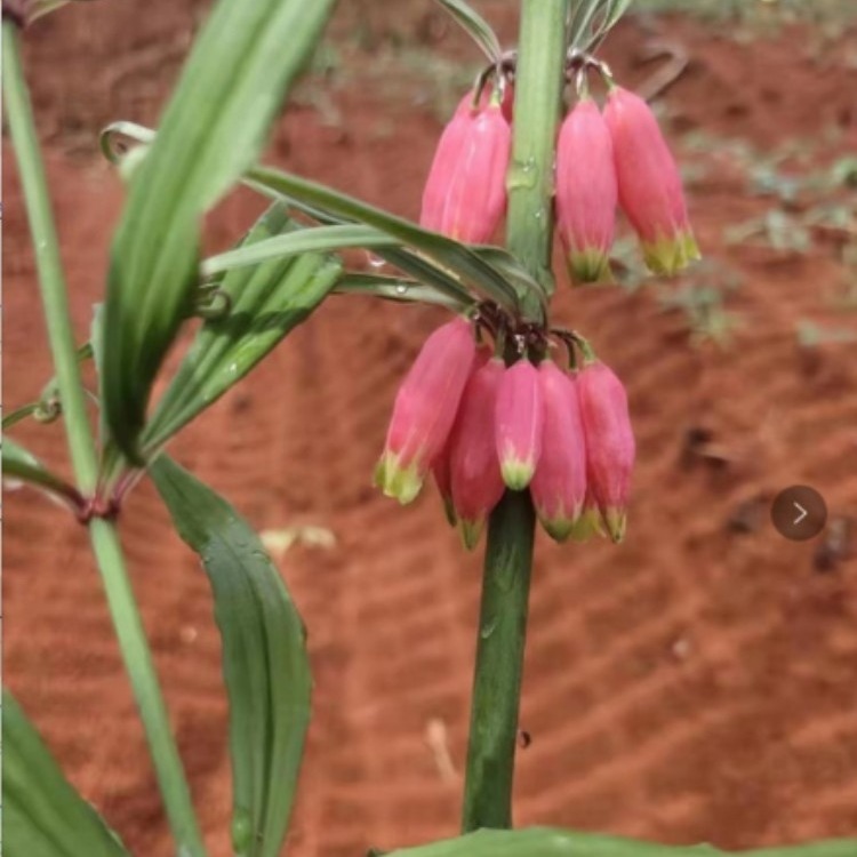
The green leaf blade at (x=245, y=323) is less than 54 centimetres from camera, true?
yes
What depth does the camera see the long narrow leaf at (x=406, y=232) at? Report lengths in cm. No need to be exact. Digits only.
23
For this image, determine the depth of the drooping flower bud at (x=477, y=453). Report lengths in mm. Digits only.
262
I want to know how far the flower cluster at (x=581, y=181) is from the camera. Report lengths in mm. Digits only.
257
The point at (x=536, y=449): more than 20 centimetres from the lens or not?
yes
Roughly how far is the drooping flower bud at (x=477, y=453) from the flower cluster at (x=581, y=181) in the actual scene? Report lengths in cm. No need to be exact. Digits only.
4
